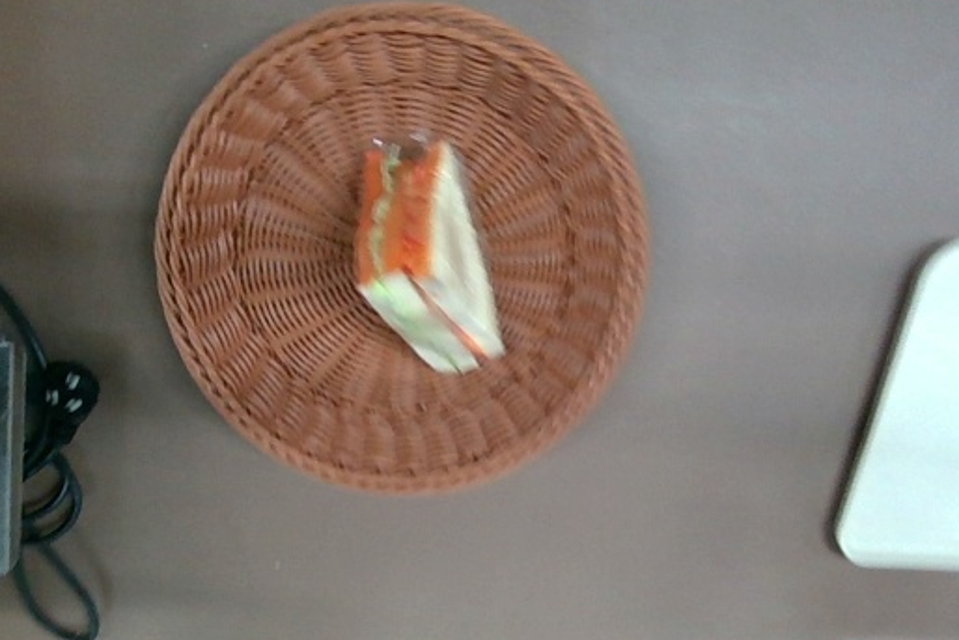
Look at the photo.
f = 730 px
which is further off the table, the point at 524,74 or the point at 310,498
the point at 524,74

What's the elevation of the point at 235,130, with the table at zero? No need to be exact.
0.04 m

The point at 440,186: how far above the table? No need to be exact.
0.07 m

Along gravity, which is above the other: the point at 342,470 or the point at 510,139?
the point at 342,470

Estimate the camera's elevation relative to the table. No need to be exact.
0.49 m

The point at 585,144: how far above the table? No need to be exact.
0.04 m

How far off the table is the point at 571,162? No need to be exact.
0.03 m

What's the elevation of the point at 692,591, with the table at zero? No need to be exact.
0.00 m

